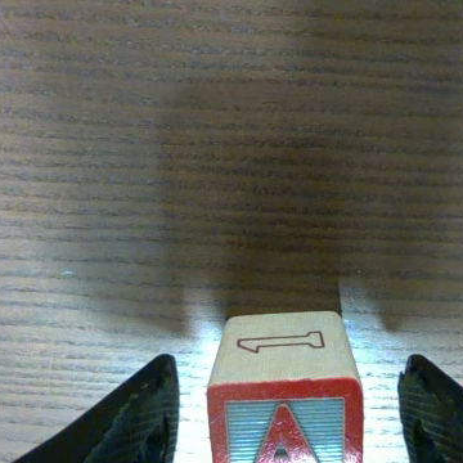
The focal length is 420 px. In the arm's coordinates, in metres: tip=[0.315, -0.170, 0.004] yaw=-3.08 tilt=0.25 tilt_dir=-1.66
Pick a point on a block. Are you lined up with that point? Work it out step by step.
Block: pixel (282, 354)
Spot straight below the gripper: (281, 379)
Error right in the image ≈ 0.000 m
Error up in the image ≈ 0.010 m
Image right, in the arm's axes = (cos(yaw), sin(yaw)) = (cos(-3.08), sin(-3.08)) = (-0.998, -0.062)
Image up, in the arm's axes = (-sin(yaw), cos(yaw)) = (0.062, -0.998)
Move = error right * image right + error up * image up = 0.000 * (-0.998, -0.062) + 0.010 * (0.062, -0.998) = (0.001, -0.010) m
New position = tip + move = (0.315, -0.170) + (0.001, -0.010) = (0.316, -0.180) m
Length of the move = sqrt(0.001^2 + (-0.010)^2) = 0.010 m
Lined up (within 0.02 m)? 0.010 < 0.02, so yes
